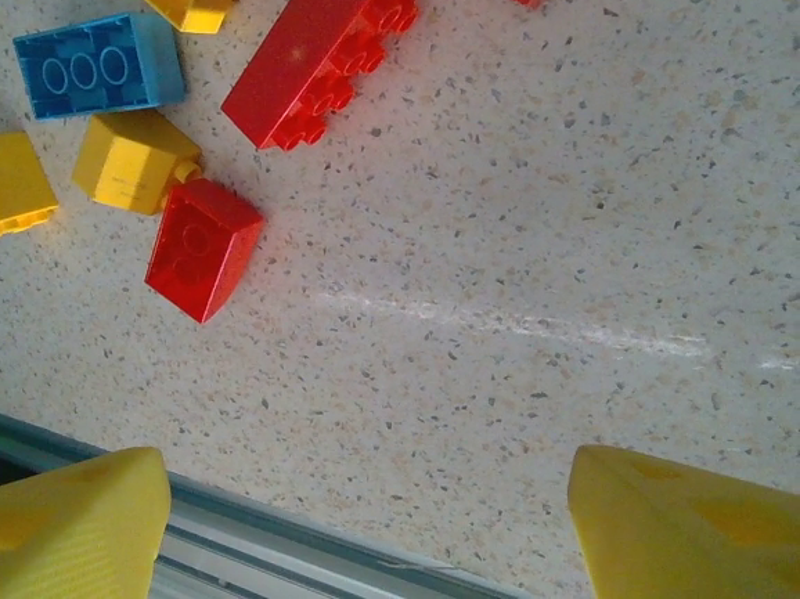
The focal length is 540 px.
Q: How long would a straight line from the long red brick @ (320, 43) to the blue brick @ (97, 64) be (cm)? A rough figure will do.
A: 10 cm.
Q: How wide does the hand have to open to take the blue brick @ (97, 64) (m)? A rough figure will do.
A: 0.03 m.
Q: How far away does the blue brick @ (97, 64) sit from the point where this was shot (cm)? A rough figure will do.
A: 20 cm.
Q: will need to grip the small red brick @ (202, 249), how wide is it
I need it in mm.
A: 37 mm.
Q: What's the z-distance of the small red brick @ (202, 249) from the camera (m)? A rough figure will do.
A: 0.21 m.
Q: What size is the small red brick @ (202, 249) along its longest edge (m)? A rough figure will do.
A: 0.05 m.
